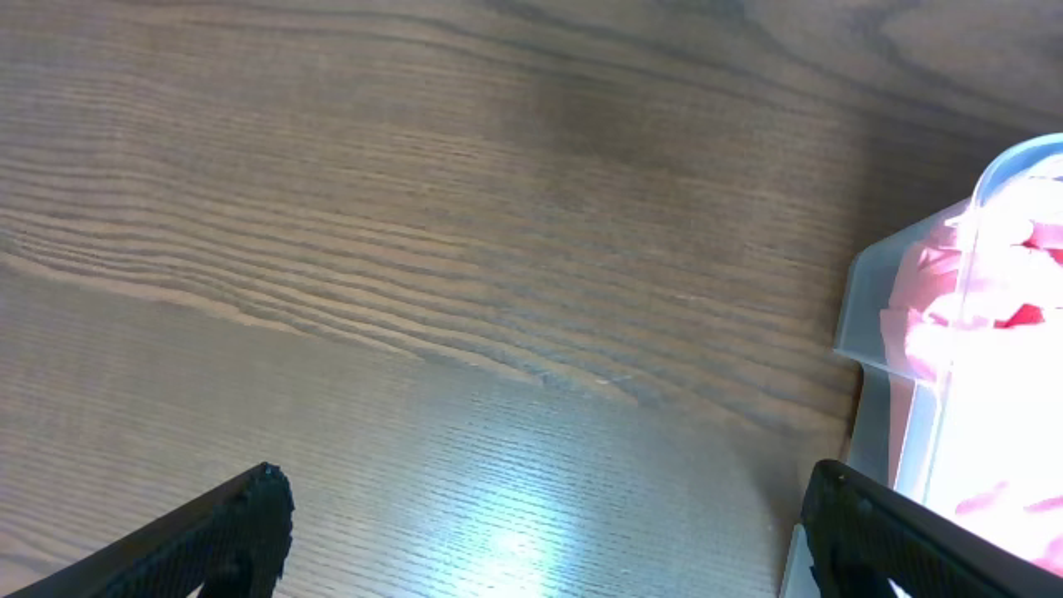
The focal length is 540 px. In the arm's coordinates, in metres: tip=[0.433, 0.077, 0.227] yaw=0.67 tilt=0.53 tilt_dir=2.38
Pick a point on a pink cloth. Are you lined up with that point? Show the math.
Pink cloth: at (999, 341)
Where the gripper would land: (562, 380)
Gap right in the picture ≈ 0.179 m
Gap up in the picture ≈ 0.026 m
Picture right, in the arm's axes = (cos(yaw), sin(yaw)) = (cos(0.67), sin(0.67)) = (0.784, 0.621)
Picture up, in the arm's axes = (-sin(yaw), cos(yaw)) = (-0.621, 0.784)
Move = gap right × picture right + gap up × picture up = 0.179 × (0.784, 0.621) + 0.026 × (-0.621, 0.784) = (0.124, 0.132) m
Goal = tip + move = (0.433, 0.077) + (0.124, 0.132) = (0.557, 0.209) m
Length of the move = √(0.124² + 0.132²) = 0.181 m
Lined up (within 0.02 m)? 0.181 ≥ 0.02, so no
